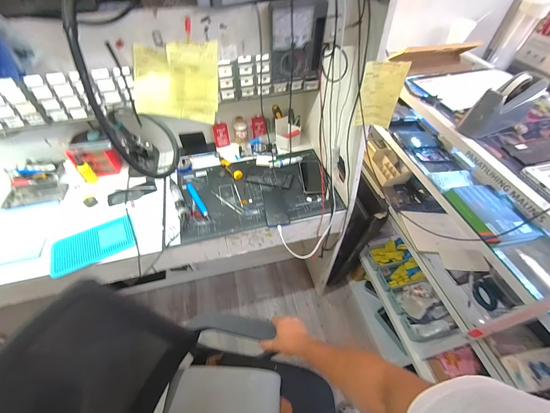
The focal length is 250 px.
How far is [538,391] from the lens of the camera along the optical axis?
63.0cm

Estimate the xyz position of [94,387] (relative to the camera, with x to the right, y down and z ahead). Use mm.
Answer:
(-347, 348, 486)

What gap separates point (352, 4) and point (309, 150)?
51.2 centimetres

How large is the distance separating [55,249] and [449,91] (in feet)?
4.225

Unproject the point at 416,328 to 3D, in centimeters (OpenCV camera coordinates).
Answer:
(54.6, 47.0, 97.2)

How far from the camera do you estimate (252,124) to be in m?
1.010

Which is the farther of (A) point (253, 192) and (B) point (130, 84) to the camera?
(A) point (253, 192)

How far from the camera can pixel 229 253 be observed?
0.846 metres

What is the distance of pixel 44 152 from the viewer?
0.917 meters

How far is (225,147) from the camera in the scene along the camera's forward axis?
1034 mm

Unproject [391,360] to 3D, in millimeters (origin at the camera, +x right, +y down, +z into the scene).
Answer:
(545, 717, 1181)

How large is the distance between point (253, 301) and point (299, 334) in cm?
81.0

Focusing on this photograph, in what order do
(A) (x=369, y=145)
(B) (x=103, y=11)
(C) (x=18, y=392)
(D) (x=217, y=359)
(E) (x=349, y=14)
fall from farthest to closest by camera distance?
1. (A) (x=369, y=145)
2. (D) (x=217, y=359)
3. (E) (x=349, y=14)
4. (B) (x=103, y=11)
5. (C) (x=18, y=392)

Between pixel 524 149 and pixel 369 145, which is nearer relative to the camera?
pixel 524 149

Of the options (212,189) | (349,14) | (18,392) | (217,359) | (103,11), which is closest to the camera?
(18,392)

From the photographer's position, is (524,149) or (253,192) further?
(253,192)

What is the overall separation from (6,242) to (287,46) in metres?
0.949

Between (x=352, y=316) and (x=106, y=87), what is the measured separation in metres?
1.424

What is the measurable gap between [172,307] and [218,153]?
0.909 meters

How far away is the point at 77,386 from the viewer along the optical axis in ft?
1.524

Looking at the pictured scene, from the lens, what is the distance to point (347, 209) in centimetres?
83.5

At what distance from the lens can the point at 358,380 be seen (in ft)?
1.399

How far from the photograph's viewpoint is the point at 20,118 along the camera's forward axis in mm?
712
